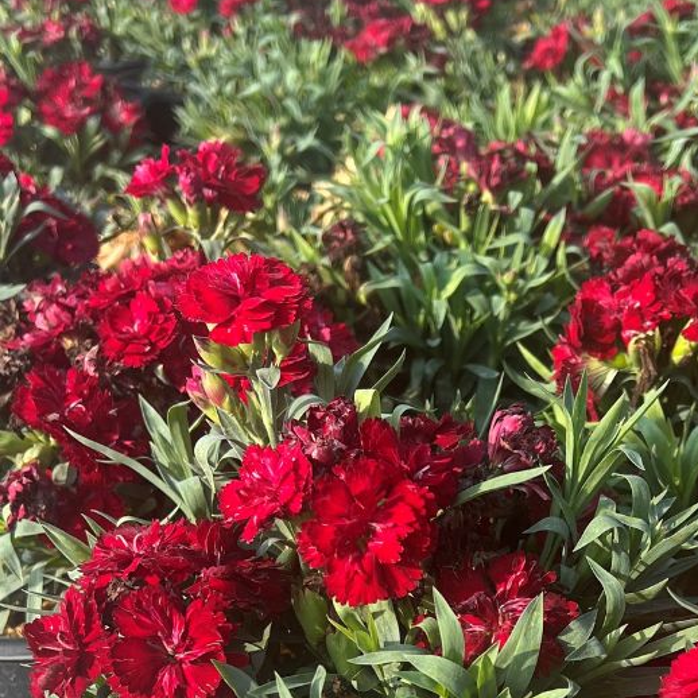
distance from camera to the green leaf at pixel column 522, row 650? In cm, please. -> 39.4cm or so.
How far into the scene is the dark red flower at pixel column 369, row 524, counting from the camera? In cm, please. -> Close to 38.0cm.
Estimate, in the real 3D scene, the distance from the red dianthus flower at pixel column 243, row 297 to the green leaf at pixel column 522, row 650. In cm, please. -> Around 13.5cm.
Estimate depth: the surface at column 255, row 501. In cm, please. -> Roughly 39.1cm from the viewpoint.
